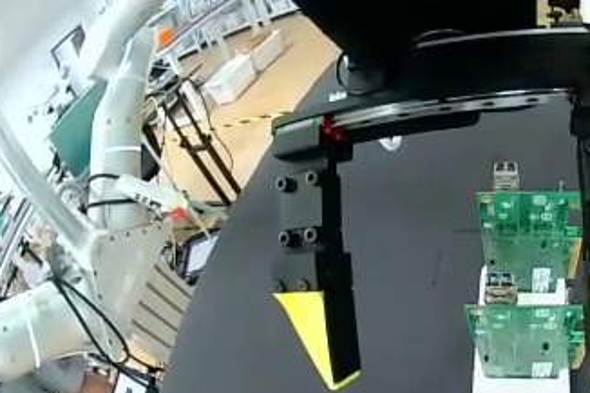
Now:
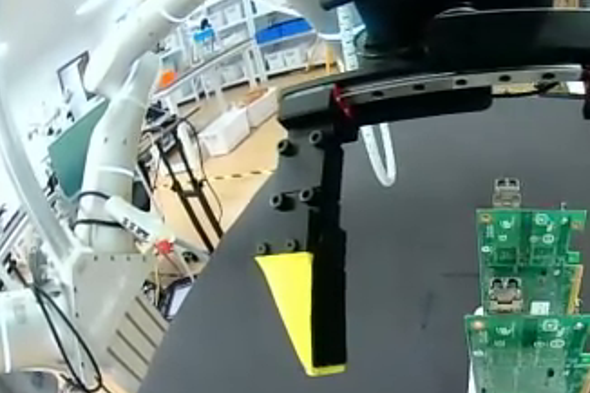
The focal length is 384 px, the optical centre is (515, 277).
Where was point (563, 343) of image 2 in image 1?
[555, 325]
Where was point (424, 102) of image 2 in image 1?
[412, 124]
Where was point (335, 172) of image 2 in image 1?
[334, 202]
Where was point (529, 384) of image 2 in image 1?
[527, 354]
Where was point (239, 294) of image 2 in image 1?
[257, 261]
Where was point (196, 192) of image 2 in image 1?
[205, 146]
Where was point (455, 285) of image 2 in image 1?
[463, 242]
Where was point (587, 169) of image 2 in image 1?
out of view
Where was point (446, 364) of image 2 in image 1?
[455, 323]
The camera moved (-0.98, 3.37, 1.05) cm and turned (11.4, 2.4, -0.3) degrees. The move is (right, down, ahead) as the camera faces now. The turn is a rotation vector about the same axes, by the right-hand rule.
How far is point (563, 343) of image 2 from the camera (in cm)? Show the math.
Same point in image 1: (555, 325)
Lens distortion: small
Corrected for the turn = (555, 325) rotated by (-11.4, -2.4, 0.3) degrees = (540, 406)
Disparity in y = 406 - 343 = 63 px
Pixels from centre = 406 - 277 = 129 px
Depth = (focal length * move down - pixels from centre * move ahead) / disparity = (384 * 3.37 - 129 * 1.05) / 63 = (1294.08 - 135.45) / 63 = 1158.63 / 63 = 18.4 cm
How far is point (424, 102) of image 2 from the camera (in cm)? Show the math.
Same point in image 1: (412, 124)
Lens distortion: too large to triangulate
Depth by eye ~ 12.8 cm
